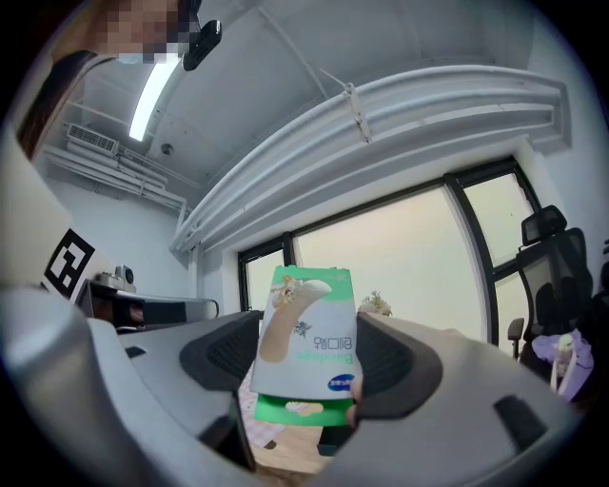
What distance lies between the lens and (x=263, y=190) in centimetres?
117.5

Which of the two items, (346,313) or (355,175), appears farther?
(355,175)

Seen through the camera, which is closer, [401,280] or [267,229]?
[401,280]

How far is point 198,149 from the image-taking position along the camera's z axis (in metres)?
1.70

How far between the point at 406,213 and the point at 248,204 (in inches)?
57.67

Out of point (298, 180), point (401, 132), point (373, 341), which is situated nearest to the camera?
point (373, 341)

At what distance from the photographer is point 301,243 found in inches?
63.30

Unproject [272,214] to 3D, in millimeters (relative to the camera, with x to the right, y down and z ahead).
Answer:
(-358, -290, 1433)

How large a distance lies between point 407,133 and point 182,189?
331.4 centimetres

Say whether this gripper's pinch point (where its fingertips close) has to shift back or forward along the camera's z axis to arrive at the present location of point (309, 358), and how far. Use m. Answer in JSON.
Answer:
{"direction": "back", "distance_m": 0.030}

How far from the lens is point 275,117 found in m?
1.56

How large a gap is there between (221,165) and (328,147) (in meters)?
2.19

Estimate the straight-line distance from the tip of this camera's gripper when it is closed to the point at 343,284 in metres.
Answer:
0.04

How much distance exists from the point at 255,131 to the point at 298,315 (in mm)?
2428

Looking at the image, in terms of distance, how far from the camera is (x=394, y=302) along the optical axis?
1018 millimetres

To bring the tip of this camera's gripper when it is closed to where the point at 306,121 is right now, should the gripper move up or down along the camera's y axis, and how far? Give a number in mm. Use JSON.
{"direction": "up", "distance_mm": 750}

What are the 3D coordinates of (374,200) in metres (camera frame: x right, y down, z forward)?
(0.605, -0.386, 1.204)

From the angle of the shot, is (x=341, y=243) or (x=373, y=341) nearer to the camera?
(x=373, y=341)

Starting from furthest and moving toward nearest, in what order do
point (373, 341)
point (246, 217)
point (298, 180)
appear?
1. point (246, 217)
2. point (298, 180)
3. point (373, 341)

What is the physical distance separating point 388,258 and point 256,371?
49.80 inches

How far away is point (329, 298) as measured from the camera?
102mm

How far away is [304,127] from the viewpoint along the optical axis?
70.8cm

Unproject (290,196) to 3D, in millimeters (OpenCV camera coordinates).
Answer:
(-162, -448, 1342)

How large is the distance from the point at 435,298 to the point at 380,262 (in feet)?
1.78

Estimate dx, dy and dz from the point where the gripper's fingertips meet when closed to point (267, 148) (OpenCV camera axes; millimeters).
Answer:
(-248, -659, 705)

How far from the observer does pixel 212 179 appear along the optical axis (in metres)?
2.23

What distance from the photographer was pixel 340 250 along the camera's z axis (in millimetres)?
1355
